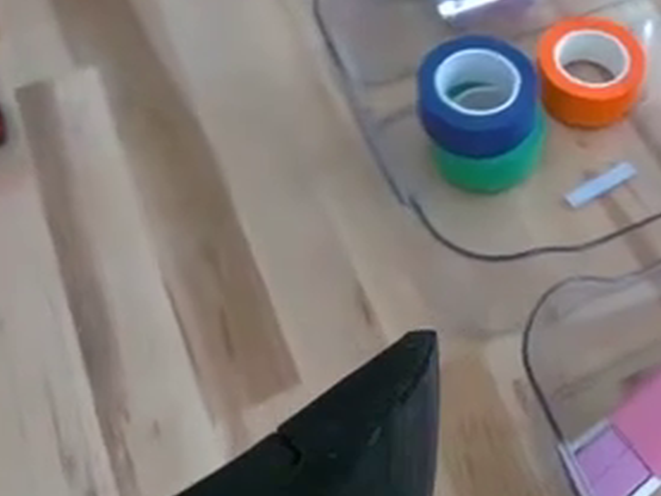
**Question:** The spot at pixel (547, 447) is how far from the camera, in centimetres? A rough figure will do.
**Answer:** roughly 35 cm

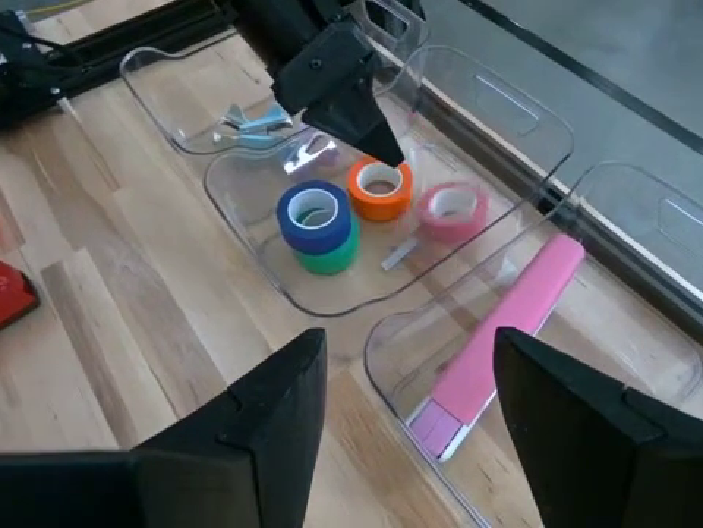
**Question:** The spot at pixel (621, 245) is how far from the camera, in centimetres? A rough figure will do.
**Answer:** roughly 40 cm

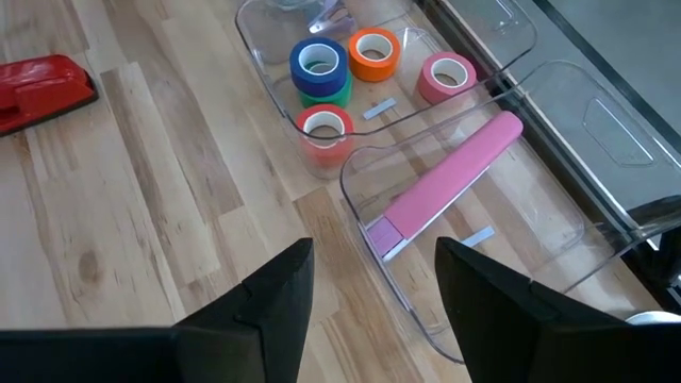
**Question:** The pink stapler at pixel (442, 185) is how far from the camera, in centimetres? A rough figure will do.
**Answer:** roughly 30 cm

